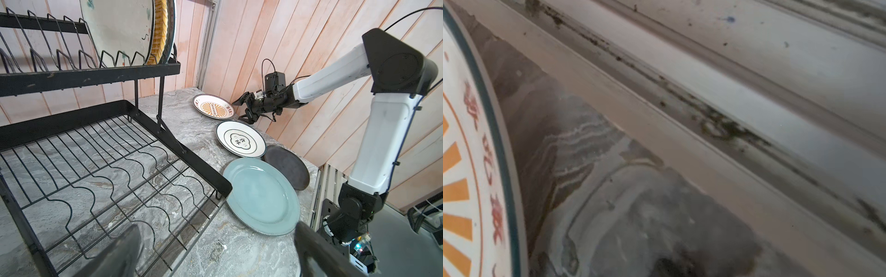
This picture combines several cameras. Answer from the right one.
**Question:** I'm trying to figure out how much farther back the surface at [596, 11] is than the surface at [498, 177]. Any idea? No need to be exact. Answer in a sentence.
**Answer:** Measured from the camera, the surface at [596, 11] sits behind the surface at [498, 177] by 22 mm.

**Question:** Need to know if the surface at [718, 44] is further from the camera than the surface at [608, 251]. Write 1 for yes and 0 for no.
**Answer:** 1

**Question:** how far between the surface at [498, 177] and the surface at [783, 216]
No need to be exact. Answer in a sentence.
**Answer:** The distance separating the surface at [498, 177] and the surface at [783, 216] is roughly 69 mm.

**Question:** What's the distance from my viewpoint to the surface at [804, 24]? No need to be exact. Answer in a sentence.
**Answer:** Measured from the camera, the surface at [804, 24] is 130 mm away.

